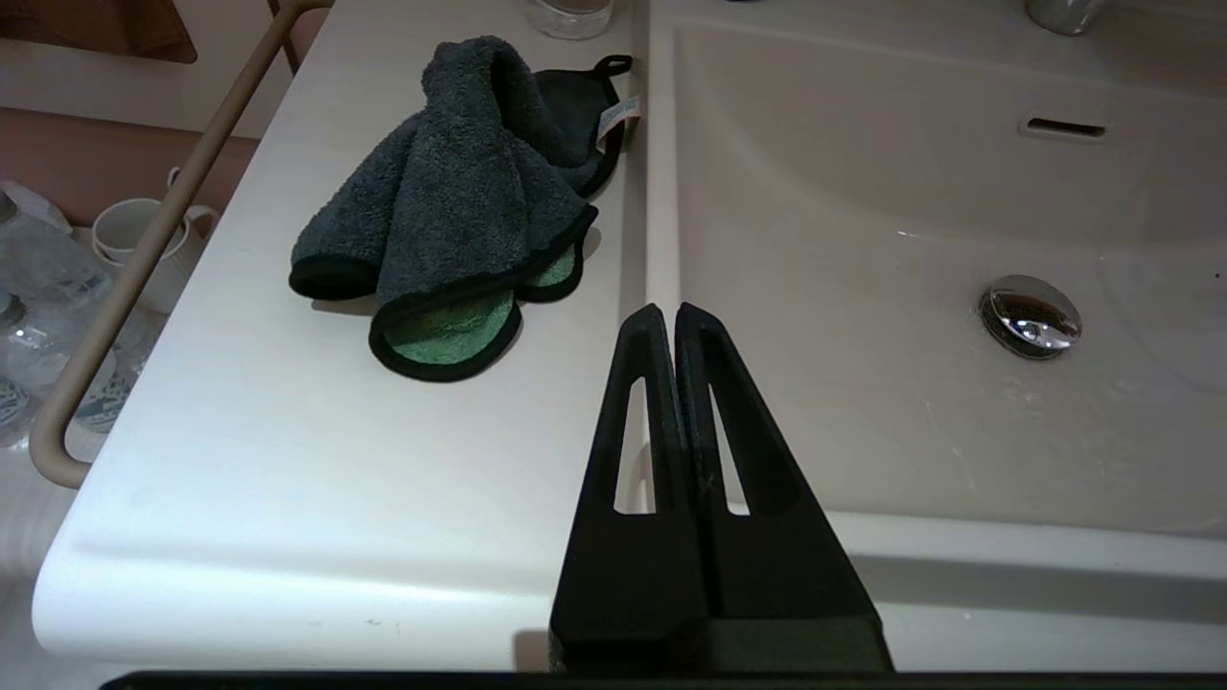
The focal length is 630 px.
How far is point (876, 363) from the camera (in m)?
0.393
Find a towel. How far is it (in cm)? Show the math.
Pixel: (459, 192)
Endpoints: (394, 128), (583, 266)
Size in the image = sqrt((583 - 394)^2 + (266 - 128)^2) = 234 px
Real size ≈ 11.9 cm
Distance = focal length * real size / size in the image = 630 * 11.9 / 234 = 32.0 cm
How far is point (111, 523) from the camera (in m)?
0.251
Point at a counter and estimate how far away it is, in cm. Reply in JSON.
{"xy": [287, 461], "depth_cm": 27.9}
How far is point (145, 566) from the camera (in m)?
0.243
